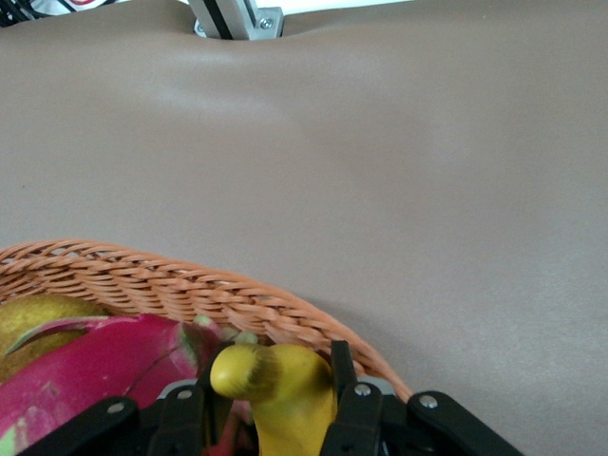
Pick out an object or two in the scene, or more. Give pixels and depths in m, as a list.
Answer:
- banana (285, 394): 0.134 m
- dragon fruit (104, 366): 0.154 m

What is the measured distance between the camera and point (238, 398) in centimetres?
12.3

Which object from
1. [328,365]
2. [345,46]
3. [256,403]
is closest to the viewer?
[256,403]

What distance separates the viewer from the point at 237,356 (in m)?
0.122

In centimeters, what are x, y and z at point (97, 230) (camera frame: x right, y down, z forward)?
(-16.5, 0.1, 28.9)

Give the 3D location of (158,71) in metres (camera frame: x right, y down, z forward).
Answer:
(-0.132, -0.140, 0.324)

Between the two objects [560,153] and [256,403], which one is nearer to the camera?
[256,403]

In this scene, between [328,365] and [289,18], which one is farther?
[289,18]

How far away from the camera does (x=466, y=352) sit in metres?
0.215

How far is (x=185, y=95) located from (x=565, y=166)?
29.1 centimetres

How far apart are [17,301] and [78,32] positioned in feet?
0.958

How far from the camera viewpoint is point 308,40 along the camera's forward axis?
1.003 feet

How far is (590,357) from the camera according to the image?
0.666 feet

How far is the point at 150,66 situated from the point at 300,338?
28.6 cm

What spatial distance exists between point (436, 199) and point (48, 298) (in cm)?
24.6

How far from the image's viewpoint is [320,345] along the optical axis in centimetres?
17.1

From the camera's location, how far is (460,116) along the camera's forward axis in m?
0.263

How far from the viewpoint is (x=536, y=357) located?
0.208m
